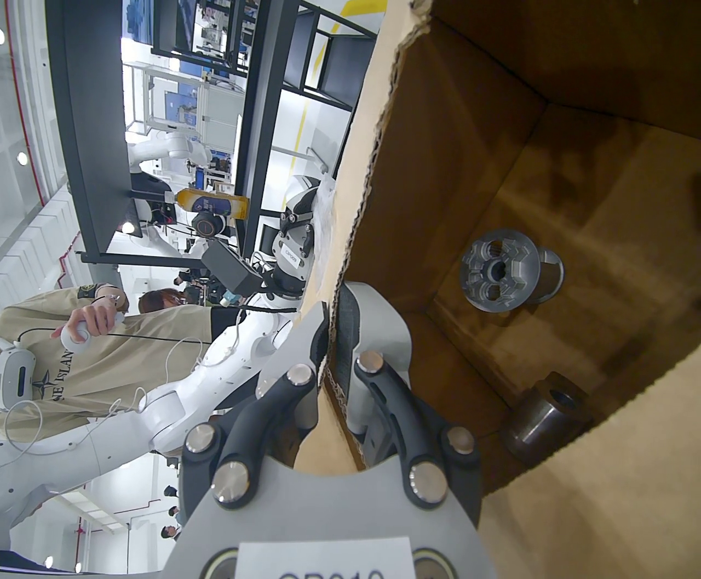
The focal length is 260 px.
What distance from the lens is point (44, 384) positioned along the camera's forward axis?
1.934 ft

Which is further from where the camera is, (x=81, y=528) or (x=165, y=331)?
(x=81, y=528)

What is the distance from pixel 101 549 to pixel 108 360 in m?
5.53

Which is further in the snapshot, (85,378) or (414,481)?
(85,378)

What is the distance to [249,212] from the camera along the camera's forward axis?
0.59 meters

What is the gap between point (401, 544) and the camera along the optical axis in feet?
0.16

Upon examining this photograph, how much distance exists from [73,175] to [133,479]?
17.054ft

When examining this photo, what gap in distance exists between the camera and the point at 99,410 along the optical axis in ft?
1.99

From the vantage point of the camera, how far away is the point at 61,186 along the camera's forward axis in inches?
157.13

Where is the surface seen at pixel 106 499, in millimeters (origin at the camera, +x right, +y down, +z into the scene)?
(-3373, 2928, 3657)

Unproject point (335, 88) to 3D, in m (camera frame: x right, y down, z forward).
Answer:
(-0.018, -1.257, 1.512)

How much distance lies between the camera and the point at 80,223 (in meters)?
0.51

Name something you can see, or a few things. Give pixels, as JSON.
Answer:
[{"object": "ribbed grey metal hub", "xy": [504, 271]}, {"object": "dark steel bushing", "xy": [547, 419]}]

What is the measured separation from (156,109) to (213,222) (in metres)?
3.14

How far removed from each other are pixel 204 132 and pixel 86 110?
336.3 centimetres

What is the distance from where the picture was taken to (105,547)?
3.65m

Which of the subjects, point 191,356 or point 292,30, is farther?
point 191,356

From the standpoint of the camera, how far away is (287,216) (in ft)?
1.12
